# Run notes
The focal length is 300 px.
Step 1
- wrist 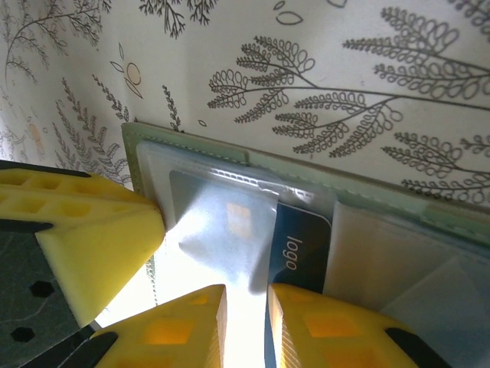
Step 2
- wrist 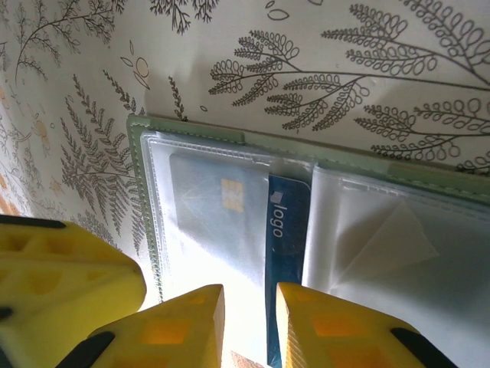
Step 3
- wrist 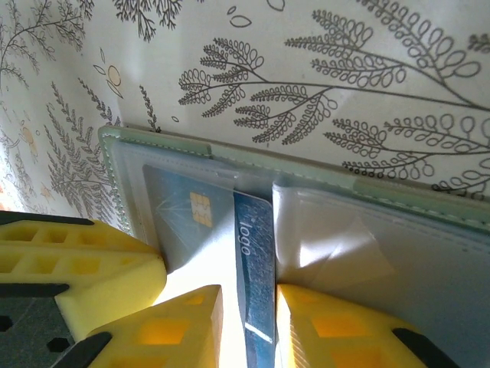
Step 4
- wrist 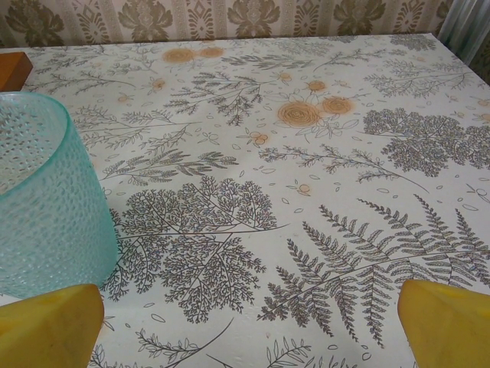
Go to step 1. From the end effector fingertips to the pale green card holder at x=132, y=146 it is 7.2 cm.
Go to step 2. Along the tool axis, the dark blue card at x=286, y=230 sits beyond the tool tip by 1.0 cm.
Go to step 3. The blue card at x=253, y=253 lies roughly 1.5 cm from the fingertips.
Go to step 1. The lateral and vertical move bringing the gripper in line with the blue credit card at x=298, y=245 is 1.3 cm to the right and 2.2 cm up.
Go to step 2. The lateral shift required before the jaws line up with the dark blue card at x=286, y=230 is 1.1 cm to the right.
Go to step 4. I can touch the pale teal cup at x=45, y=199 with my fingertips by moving 7.5 cm to the left, 2.1 cm up and 2.7 cm forward.
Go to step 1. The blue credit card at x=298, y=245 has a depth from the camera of 8.2 cm.
